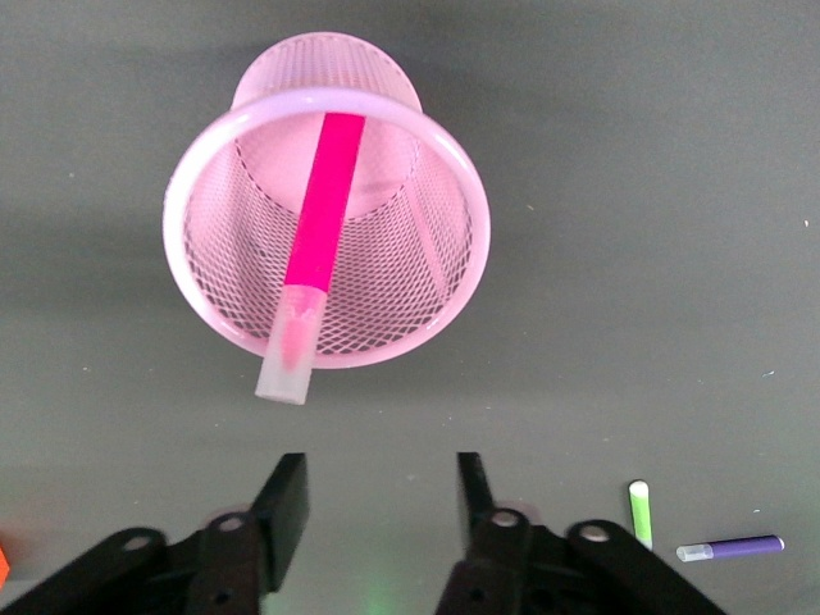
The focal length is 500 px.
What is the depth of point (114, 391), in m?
0.281
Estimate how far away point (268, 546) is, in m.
0.121
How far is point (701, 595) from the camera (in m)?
0.089
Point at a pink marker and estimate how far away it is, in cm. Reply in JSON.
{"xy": [297, 323], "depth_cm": 14.6}
